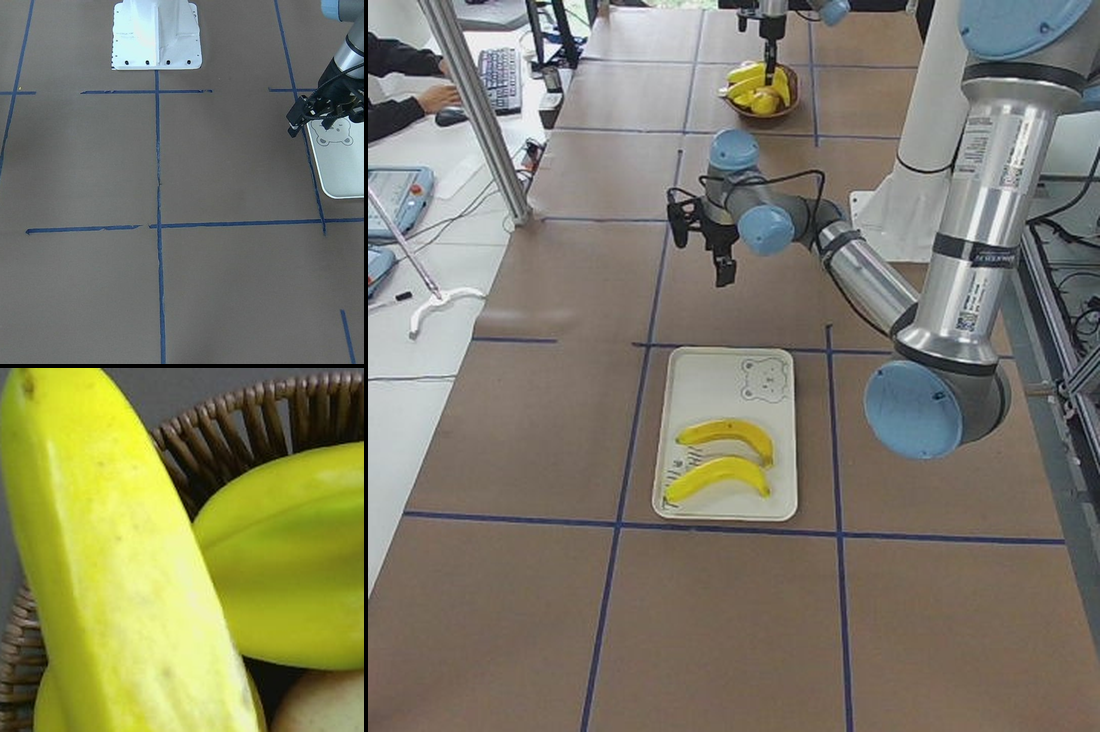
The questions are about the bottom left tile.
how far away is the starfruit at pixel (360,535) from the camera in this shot Around 194 mm.
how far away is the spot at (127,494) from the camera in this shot Around 135 mm.
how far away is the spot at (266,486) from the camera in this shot Around 216 mm.
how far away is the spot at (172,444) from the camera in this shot Around 227 mm.
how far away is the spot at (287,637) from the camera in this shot Around 200 mm.
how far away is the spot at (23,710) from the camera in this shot Around 234 mm.
